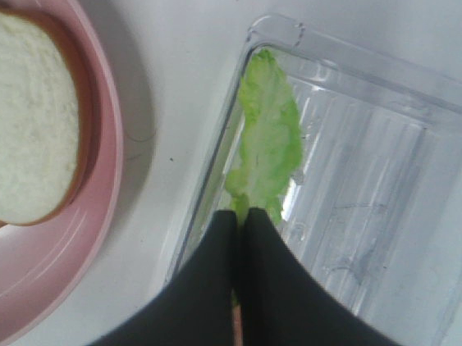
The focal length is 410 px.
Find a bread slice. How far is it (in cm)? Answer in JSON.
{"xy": [34, 100], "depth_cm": 17.3}
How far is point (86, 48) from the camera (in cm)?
18.1
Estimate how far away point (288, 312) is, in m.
0.069
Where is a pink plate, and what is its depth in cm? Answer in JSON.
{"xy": [29, 267], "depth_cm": 20.1}
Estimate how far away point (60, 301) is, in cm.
18.3
